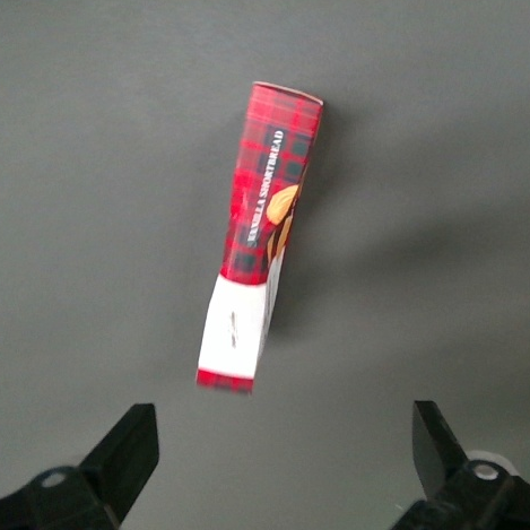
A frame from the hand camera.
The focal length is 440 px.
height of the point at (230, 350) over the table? 104 mm
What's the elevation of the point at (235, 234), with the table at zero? 107 mm
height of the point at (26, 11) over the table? 0 mm
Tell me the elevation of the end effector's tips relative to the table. 229 mm
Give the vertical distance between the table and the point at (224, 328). 105 mm
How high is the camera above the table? 364 mm
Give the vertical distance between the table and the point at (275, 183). 104 mm
